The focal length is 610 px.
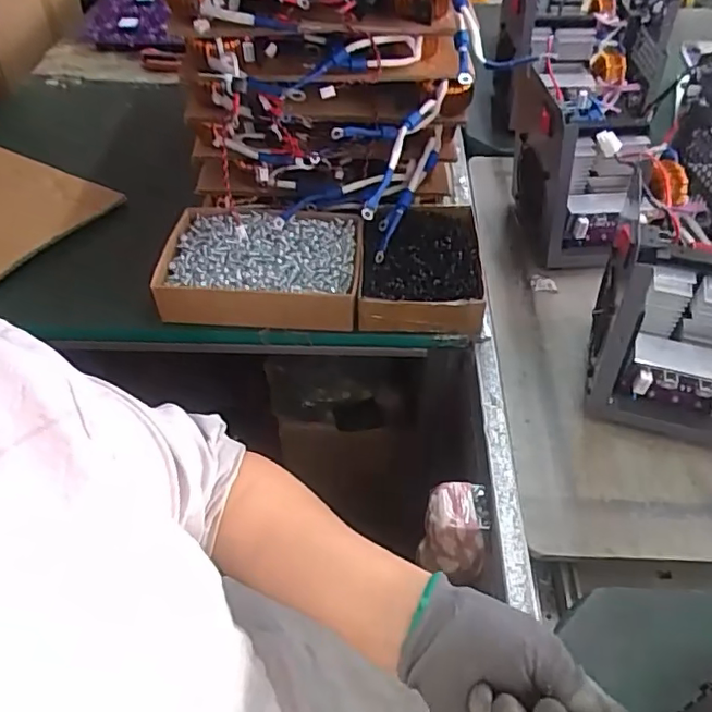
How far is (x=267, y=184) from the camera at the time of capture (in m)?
0.712

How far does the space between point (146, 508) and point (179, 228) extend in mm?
439

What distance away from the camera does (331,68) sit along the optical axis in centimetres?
60.8

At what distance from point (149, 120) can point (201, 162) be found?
0.412 m

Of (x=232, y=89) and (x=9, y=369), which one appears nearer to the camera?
(x=9, y=369)

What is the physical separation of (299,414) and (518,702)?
677 millimetres

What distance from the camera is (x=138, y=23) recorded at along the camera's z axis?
109.3cm

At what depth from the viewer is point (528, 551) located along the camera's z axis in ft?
1.597

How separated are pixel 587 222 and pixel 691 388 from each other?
232 millimetres

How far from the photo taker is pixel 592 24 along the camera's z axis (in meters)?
0.886

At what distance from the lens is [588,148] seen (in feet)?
2.219

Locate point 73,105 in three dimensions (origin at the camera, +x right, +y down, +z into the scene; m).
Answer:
(-0.482, -0.429, 1.045)

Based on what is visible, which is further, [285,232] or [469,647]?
[285,232]

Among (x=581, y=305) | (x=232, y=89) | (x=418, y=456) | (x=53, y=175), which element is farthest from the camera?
(x=418, y=456)

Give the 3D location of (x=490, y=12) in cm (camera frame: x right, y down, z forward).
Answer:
(28.7, -73.4, 128.3)

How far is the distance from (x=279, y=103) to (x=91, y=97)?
1.953ft

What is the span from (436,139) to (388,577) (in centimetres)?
48.6

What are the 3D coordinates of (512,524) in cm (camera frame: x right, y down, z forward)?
(12.7, 13.7, 49.9)

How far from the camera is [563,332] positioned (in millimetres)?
662

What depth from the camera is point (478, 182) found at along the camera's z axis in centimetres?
84.5

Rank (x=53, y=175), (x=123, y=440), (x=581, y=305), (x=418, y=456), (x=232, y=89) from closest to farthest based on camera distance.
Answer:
(x=123, y=440) < (x=232, y=89) < (x=581, y=305) < (x=53, y=175) < (x=418, y=456)

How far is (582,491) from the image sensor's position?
523 millimetres

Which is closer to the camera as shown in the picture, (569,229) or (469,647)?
(469,647)
